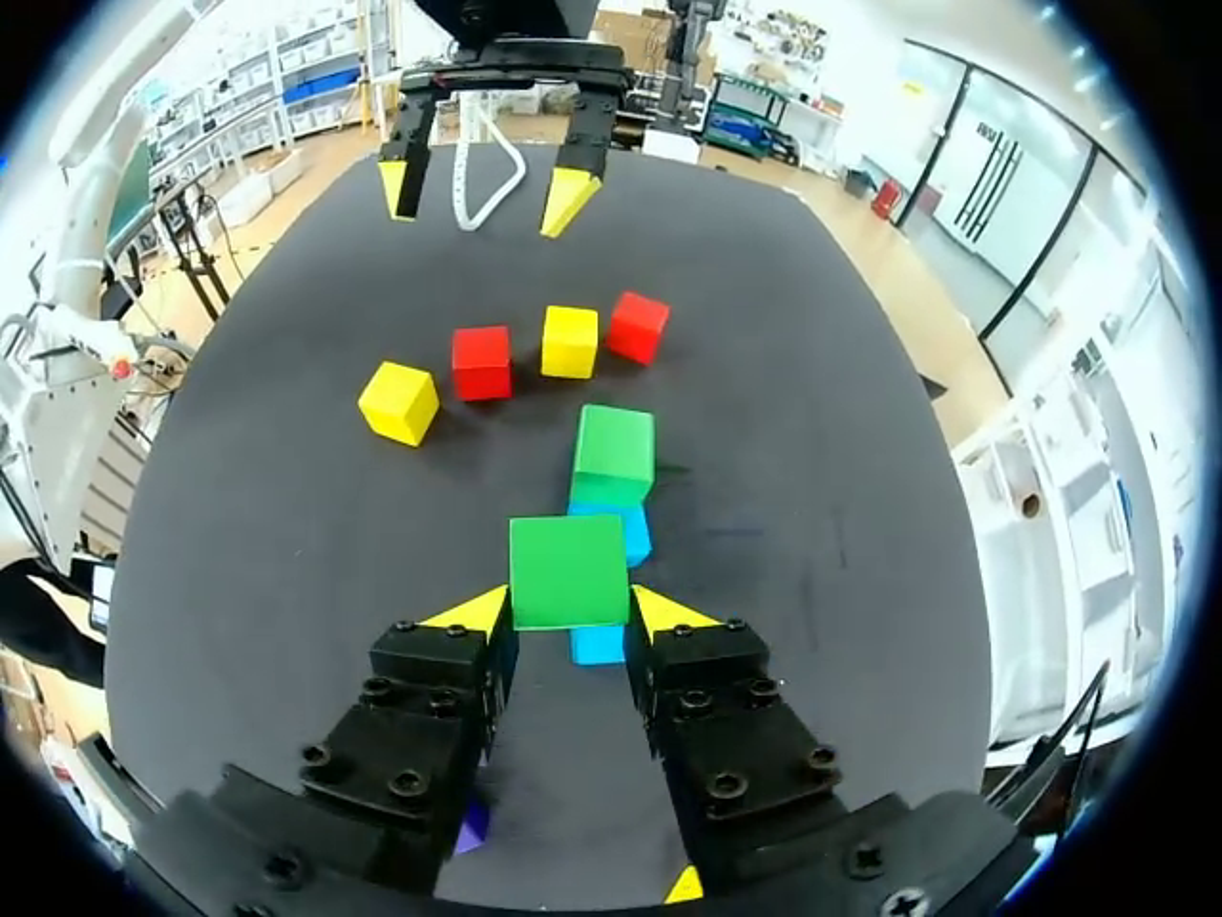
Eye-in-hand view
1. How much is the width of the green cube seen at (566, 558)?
about 2.9 cm
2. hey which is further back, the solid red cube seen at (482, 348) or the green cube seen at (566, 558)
the solid red cube
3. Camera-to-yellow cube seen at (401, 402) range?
about 18.5 cm
